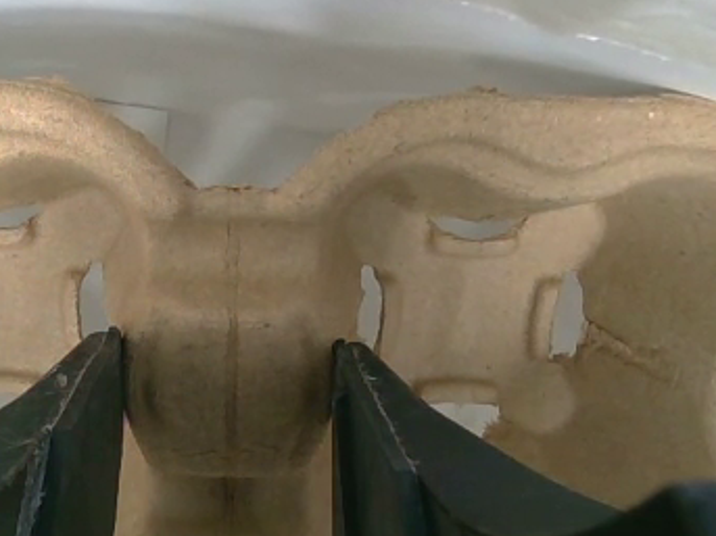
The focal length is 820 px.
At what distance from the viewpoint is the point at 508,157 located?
14.1cm

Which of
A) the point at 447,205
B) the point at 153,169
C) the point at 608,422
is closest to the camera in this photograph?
the point at 153,169

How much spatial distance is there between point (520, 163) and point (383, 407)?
0.180 feet

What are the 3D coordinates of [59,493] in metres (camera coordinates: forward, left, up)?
(0.083, 0.031, -0.024)

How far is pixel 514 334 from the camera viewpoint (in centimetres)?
18.5

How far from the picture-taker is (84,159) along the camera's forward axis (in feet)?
0.424

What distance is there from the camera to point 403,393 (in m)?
0.115

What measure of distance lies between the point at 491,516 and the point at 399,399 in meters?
0.041

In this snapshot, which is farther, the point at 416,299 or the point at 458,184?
the point at 416,299

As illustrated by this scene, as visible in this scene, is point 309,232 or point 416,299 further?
point 416,299

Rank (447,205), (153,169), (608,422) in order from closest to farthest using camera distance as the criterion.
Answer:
(153,169)
(447,205)
(608,422)

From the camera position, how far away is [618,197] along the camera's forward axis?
0.560 ft

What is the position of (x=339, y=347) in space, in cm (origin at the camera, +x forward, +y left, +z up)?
(14.0, 0.4, -1.3)

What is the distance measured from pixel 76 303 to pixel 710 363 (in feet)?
0.425

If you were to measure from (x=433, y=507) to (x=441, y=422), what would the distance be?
0.091 ft

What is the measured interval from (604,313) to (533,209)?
44 mm

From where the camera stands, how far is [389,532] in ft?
0.276

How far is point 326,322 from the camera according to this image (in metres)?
0.144

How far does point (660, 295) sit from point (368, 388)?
0.272 feet

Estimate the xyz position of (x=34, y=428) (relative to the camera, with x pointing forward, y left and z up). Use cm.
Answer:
(9.3, 3.8, -1.9)

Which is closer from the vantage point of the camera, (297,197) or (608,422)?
(297,197)

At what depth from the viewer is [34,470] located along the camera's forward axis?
3.24 inches

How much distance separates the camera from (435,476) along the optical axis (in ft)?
0.282
